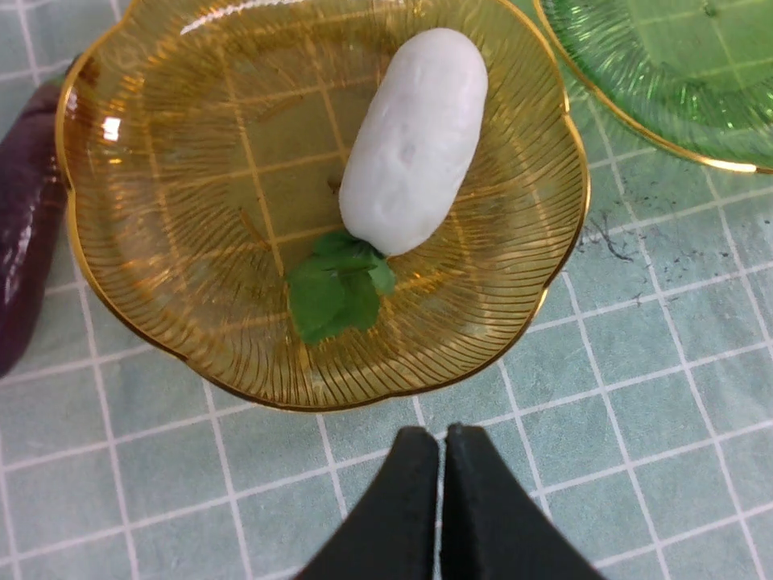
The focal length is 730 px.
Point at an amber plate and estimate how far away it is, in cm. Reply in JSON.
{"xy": [219, 91], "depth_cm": 38.4}
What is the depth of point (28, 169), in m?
0.328
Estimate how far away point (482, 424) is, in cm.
36.1
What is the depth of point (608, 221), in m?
0.396
